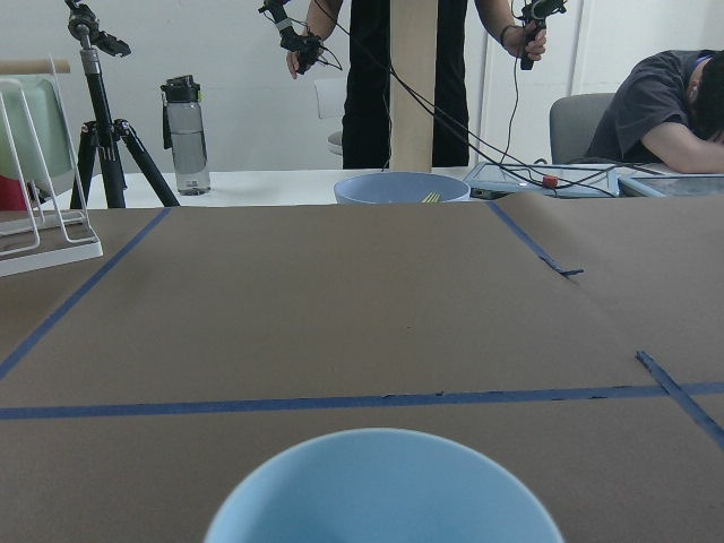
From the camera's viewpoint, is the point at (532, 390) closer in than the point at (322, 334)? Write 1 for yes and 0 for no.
1
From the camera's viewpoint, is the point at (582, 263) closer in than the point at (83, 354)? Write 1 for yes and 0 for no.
0
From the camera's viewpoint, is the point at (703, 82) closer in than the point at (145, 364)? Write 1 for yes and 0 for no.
0
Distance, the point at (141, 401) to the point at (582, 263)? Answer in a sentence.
I get 38.4 centimetres.
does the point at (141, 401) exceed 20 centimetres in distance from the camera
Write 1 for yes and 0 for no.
1
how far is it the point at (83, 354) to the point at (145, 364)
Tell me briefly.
approx 4.8 centimetres
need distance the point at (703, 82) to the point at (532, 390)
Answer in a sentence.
I'd say 128.3 centimetres.
